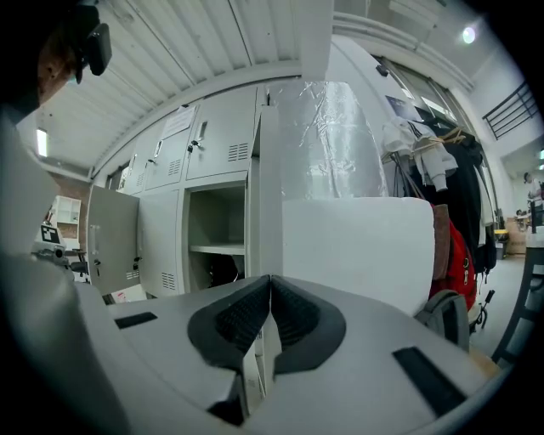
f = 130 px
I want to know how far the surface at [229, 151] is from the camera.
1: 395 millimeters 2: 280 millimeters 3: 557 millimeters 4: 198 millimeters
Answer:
1: 395 millimeters
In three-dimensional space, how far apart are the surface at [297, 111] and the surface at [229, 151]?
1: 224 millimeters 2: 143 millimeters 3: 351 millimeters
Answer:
3: 351 millimeters
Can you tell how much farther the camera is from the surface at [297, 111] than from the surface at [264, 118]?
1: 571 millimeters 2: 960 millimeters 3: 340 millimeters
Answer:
3: 340 millimeters
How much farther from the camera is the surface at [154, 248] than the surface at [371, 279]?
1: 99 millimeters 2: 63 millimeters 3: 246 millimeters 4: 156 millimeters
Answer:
4: 156 millimeters
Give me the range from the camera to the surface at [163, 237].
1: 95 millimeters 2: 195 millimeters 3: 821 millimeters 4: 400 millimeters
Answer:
4: 400 millimeters
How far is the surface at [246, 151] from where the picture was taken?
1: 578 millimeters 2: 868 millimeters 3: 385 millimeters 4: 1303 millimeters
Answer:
3: 385 millimeters
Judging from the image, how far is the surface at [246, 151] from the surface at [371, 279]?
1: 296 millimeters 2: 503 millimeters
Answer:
2: 503 millimeters
